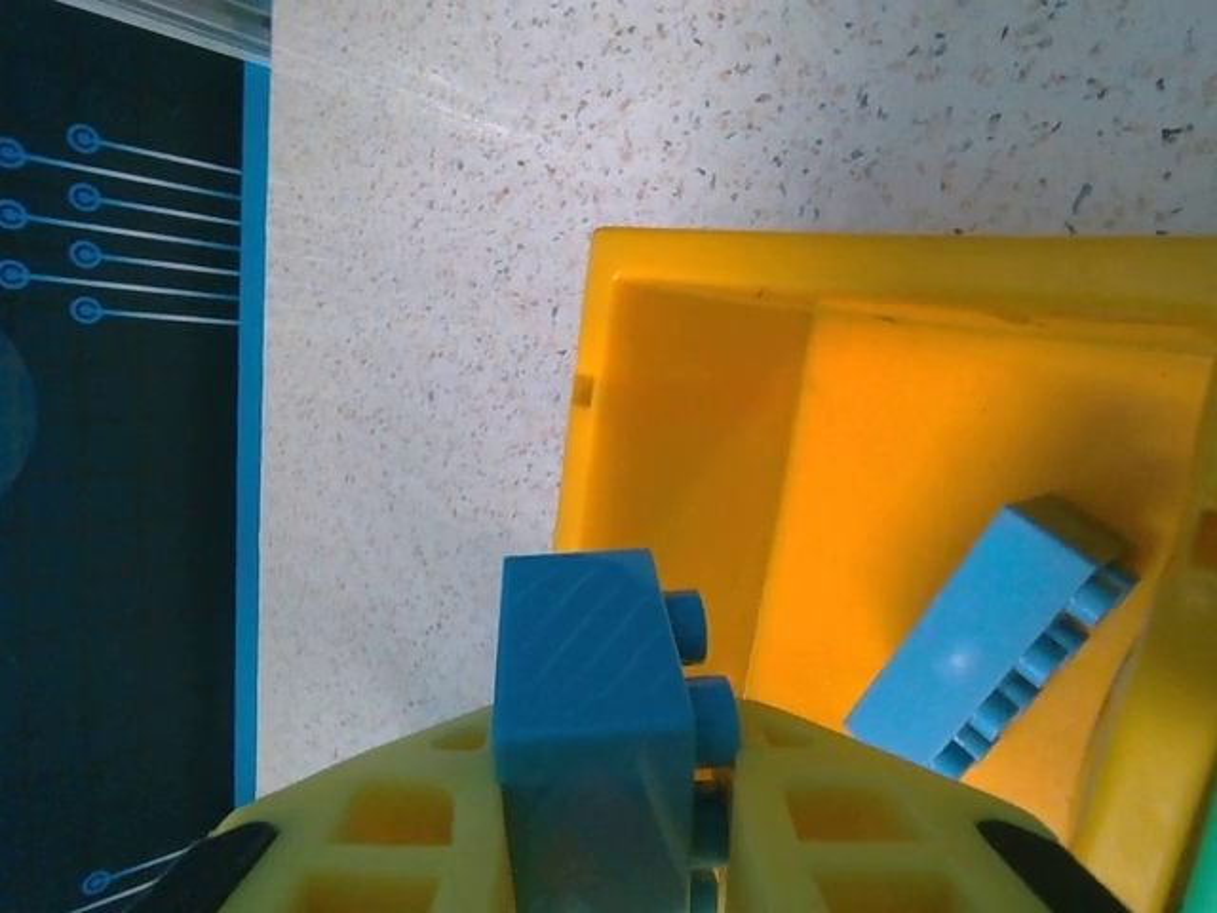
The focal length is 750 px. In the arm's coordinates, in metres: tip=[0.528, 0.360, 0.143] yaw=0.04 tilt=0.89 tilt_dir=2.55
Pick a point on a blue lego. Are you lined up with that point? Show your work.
Blue lego: pixel (1020, 607)
Going straight down, the gripper lands at: (923, 629)
Gap right in the image ≈ 0.018 m
Gap up in the image ≈ 0.006 m
Image right, in the arm's axes = (cos(yaw), sin(yaw)) = (cos(0.04), sin(0.04)) = (0.999, 0.040)
Image up, in the arm's axes = (-sin(yaw), cos(yaw)) = (-0.040, 0.999)
Move = gap right × image right + gap up × image up = 0.018 × (0.999, 0.040) + 0.006 × (-0.040, 0.999) = (0.018, 0.007) m
Goal = tip + move = (0.528, 0.360) + (0.018, 0.007) = (0.546, 0.367) m
Distance to move = √(0.018² + 0.007²) = 0.019 m
Lined up (within 0.02 m)? 0.019 < 0.02, so yes
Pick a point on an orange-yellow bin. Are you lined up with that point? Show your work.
Orange-yellow bin: pixel (809, 413)
Going straight down, the gripper lands at: (923, 629)
Gap right in the image ≈ -0.043 m
Gap up in the image ≈ 0.050 m
Image right, in the arm's axes = (cos(yaw), sin(yaw)) = (cos(0.04), sin(0.04)) = (0.999, 0.040)
Image up, in the arm's axes = (-sin(yaw), cos(yaw)) = (-0.040, 0.999)
Move = gap right × image right + gap up × image up = -0.043 × (0.999, 0.040) + 0.050 × (-0.040, 0.999) = (-0.045, 0.048) m
Goal = tip + move = (0.528, 0.360) + (-0.045, 0.048) = (0.483, 0.408) m
Distance to move = √((-0.045)² + 0.048²) = 0.066 m
Lined up (within 0.02 m)? 0.066 ≥ 0.02, so no
